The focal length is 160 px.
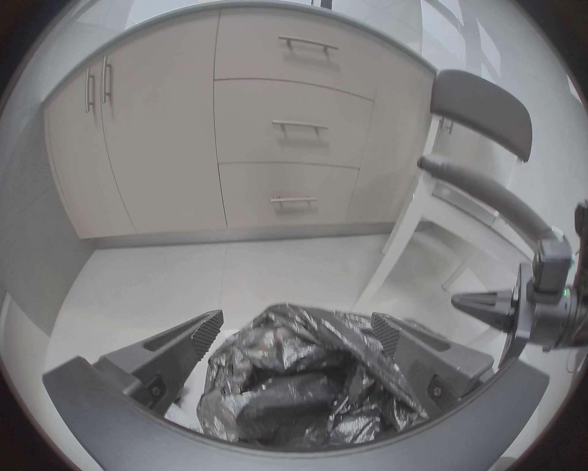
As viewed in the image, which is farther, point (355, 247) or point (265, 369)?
point (355, 247)

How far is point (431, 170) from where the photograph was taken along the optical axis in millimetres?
173

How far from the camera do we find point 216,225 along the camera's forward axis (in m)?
0.522

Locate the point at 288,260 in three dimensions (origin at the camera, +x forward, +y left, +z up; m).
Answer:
(0.599, 0.020, -0.094)

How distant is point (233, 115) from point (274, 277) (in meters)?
0.498

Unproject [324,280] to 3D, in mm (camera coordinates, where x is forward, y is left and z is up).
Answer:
(538, -106, -155)

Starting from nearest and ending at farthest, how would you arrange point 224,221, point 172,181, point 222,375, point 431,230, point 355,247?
1. point 222,375
2. point 172,181
3. point 224,221
4. point 355,247
5. point 431,230

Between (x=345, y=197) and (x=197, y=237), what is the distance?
2.011 feet

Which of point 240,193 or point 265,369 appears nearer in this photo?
point 265,369

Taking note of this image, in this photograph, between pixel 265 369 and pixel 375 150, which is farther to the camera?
pixel 375 150

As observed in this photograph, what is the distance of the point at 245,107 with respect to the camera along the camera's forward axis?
0.325m

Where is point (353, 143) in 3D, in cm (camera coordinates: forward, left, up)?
(43.7, -18.8, 28.9)

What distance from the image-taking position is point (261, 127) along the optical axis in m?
0.365

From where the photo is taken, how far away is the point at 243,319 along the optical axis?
0.400m

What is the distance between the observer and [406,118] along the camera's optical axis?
1.300 feet

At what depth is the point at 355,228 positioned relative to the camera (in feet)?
2.458

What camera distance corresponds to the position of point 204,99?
285 mm

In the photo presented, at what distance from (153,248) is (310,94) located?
81.7cm

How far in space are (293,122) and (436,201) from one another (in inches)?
14.30

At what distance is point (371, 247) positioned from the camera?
0.704 metres

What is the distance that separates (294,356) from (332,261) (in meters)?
0.497

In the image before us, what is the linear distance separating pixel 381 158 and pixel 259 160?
0.417m

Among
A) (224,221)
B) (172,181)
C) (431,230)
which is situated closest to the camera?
(172,181)
